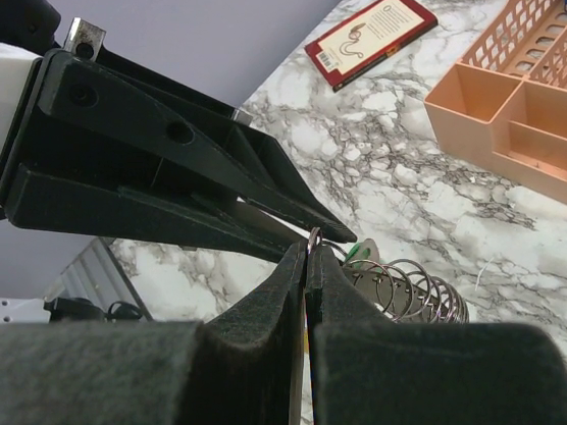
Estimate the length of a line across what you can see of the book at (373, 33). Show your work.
Real size ≈ 19.7 cm
Endpoints: (319, 69), (419, 4)
Size in the image = sqrt((419 - 319)^2 + (69 - 4)^2) = 119 px
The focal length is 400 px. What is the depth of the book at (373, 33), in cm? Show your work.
Distance from the camera = focal length * real size / size in the image = 400 * 19.7 / 119 = 66.2 cm
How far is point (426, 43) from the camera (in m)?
0.625
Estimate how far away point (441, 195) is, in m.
0.475
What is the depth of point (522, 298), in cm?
38.0
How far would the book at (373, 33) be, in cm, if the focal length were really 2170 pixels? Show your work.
Distance from the camera = focal length * real size / size in the image = 2170 * 19.7 / 119 = 359.2 cm
